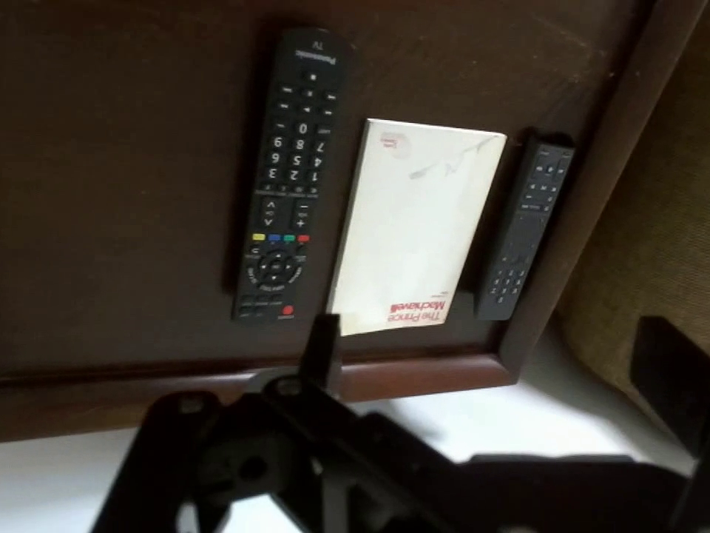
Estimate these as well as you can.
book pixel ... (418, 225)
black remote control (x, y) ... (291, 178)
